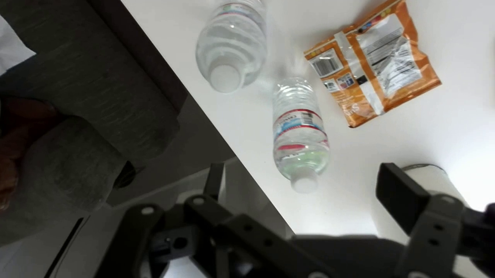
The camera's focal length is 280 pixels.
- Quick one: the white cap seen at <304, 176> wider than 1cm?
A: Yes B: No
- A
- Does moving the creased orange snack bag seen at <372, 66> to where the bottle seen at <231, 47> is mean moving it farther from the camera or closer to the camera?
A: farther B: closer
- B
- Down or up: in the picture, where is the bottle compared with the white cap seen at <304, 176>?
A: down B: up
- B
- To get the creased orange snack bag seen at <372, 66> onto the white cap seen at <304, 176>, is the required image direction down or up?
A: down B: up
- A
- in the frame, does the creased orange snack bag seen at <372, 66> sit left or right of the bottle?
A: left B: right
- B
